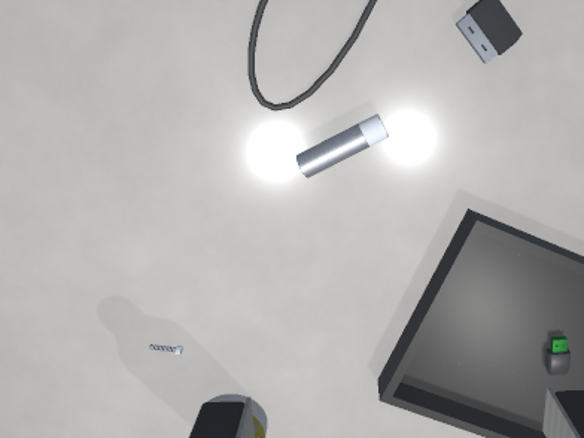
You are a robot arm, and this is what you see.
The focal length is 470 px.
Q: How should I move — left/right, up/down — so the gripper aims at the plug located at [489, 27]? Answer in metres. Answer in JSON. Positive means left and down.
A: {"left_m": -0.083, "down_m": -0.094}
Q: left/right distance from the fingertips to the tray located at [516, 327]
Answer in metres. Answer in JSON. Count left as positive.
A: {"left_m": -0.126}
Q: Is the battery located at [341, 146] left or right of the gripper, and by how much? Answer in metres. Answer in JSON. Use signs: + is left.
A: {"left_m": 0.015}
